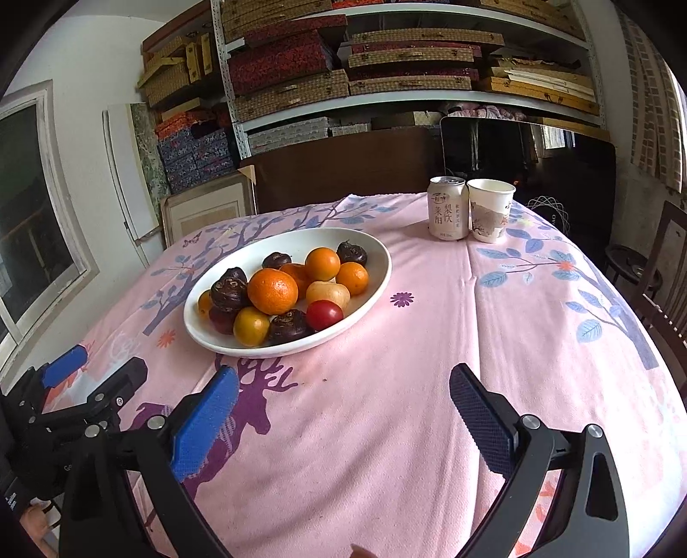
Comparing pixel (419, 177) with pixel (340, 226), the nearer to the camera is pixel (340, 226).
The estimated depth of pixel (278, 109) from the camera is 95 cm.
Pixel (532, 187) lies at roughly 87 cm from the camera.
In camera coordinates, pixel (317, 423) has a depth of 18 cm.
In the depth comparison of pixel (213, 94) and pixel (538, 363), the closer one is pixel (538, 363).
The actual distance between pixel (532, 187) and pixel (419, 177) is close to 52 cm.
